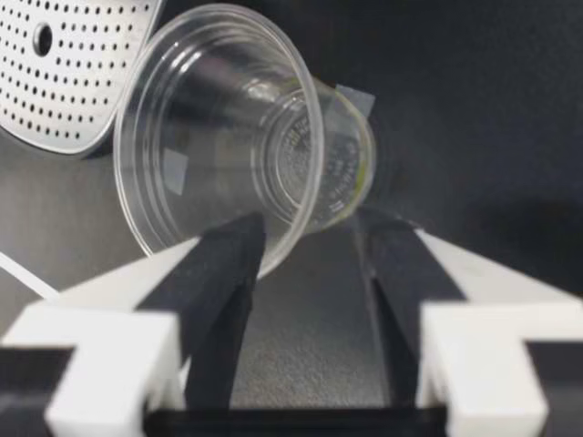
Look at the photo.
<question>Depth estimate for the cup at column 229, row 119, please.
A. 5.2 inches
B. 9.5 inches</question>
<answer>B</answer>
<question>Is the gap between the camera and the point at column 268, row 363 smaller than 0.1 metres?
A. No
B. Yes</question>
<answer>A</answer>
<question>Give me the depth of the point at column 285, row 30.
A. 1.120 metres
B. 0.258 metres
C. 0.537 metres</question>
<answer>B</answer>
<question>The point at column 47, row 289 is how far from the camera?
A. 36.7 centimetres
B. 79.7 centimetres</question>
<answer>A</answer>
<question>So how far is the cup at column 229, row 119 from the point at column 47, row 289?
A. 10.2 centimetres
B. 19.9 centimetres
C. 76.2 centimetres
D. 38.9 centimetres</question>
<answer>B</answer>
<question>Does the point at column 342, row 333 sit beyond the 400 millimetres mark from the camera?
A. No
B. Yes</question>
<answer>A</answer>
